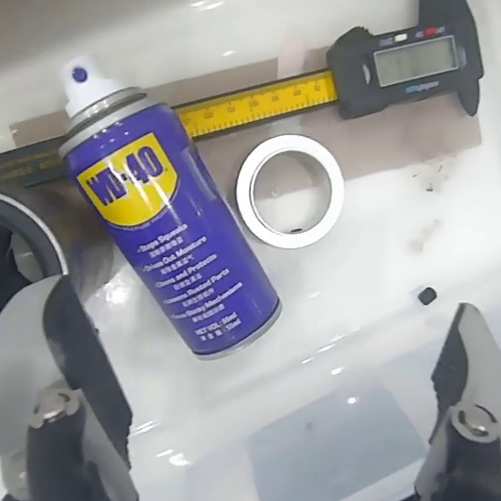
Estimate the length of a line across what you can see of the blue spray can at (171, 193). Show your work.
Actual size ≈ 3.8 cm
Edges: (111, 236), (207, 169)
Apparent size = sqrt((207 - 111)^2 + (236 - 169)^2) = 117 px
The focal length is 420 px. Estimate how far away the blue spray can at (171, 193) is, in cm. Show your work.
Depth = focal length * actual size / apparent size = 420 * 3.8 / 117 = 13.6 cm
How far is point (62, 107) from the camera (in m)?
0.171
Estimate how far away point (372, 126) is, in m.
0.201
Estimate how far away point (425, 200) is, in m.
0.215
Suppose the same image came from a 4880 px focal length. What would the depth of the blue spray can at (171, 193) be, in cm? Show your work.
Depth = focal length * actual size / apparent size = 4880 * 3.8 / 117 = 158.5 cm
